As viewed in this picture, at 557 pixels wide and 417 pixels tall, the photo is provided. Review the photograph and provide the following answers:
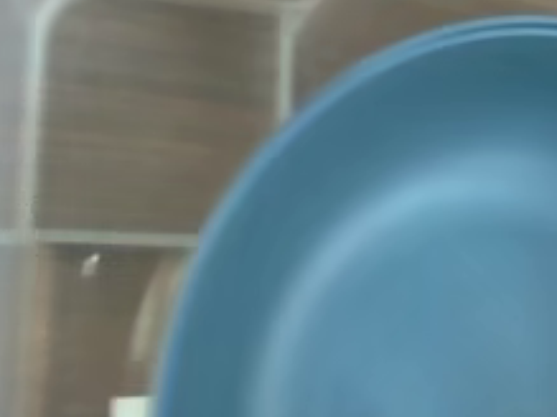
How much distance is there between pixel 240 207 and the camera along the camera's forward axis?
18.3 centimetres

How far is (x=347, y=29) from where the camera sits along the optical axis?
26.7 centimetres

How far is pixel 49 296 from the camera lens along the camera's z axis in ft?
0.797

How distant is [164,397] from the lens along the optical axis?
17.7 centimetres

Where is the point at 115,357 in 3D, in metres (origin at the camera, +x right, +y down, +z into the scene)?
(-0.044, 0.041, 0.243)

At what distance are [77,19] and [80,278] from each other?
0.246 ft

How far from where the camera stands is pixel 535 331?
0.774ft

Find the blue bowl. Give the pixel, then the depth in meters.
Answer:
(517, 385), 0.235 meters

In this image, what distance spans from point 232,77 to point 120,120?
3.5 cm

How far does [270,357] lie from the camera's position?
0.212m

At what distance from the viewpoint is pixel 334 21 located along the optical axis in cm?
26.7

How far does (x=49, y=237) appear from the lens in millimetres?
245

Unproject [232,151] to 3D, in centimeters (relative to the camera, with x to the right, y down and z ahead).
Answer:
(-1.2, -1.7, 25.6)
